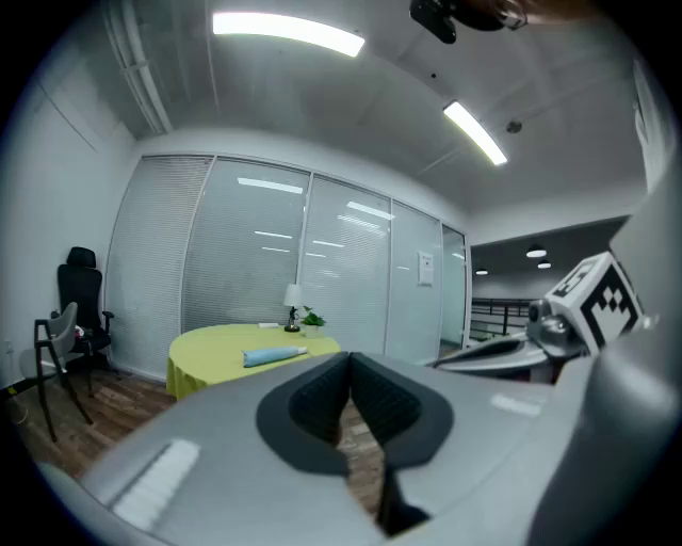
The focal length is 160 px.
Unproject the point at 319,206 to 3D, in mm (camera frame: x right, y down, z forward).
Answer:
(-280, -731, 1679)

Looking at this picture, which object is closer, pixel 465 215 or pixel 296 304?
pixel 296 304

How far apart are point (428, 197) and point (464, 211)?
1352 millimetres

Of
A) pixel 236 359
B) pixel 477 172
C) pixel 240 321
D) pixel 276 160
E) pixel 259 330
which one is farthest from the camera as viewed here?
pixel 477 172

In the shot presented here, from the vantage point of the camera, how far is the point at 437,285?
7.818 ft

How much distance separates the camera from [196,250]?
1162 mm

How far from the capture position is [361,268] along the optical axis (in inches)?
72.11

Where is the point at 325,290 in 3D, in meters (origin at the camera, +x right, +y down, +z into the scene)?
(-0.197, 0.184, 1.637)

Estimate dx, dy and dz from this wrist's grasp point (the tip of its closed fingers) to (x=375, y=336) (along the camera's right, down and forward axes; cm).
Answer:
(36.4, 71.4, 172.8)

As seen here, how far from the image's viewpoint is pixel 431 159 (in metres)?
2.544

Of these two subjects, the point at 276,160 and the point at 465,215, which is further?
the point at 465,215

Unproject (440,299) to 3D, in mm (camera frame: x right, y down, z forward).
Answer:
(1574, 434, 2396)

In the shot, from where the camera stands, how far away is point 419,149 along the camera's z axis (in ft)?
8.152

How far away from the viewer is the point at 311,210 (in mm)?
1643

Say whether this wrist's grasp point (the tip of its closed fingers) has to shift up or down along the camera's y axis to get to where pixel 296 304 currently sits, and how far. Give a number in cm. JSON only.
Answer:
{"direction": "down", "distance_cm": 19.8}

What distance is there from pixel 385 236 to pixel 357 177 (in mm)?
853

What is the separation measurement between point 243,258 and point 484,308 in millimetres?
4757

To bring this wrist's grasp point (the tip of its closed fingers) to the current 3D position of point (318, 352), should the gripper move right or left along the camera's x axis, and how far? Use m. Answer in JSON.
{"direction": "left", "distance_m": 0.155}

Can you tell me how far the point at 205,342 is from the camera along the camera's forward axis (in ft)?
2.246

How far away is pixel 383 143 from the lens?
216.3cm

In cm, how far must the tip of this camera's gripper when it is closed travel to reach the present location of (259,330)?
127.1

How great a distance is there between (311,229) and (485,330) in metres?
4.010

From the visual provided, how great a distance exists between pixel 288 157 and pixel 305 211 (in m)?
0.718

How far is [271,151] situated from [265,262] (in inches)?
50.43

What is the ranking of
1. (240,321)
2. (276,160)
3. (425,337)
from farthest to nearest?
(425,337) → (276,160) → (240,321)

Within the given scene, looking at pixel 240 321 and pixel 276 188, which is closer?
pixel 240 321

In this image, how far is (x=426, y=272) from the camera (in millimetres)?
2291
